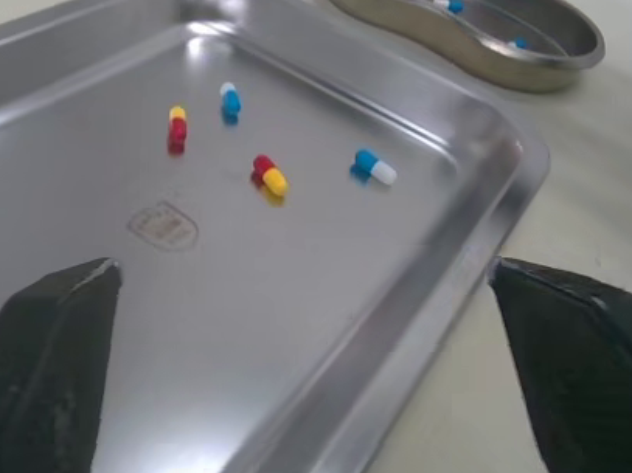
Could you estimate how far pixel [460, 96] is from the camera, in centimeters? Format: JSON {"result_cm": 28.5}
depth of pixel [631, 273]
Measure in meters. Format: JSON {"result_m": 0.262}
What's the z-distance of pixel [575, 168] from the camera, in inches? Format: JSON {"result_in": 12.2}
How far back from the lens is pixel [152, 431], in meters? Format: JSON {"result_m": 0.160}
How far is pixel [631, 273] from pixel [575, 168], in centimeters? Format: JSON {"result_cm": 6.8}
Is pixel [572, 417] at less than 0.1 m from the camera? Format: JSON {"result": true}
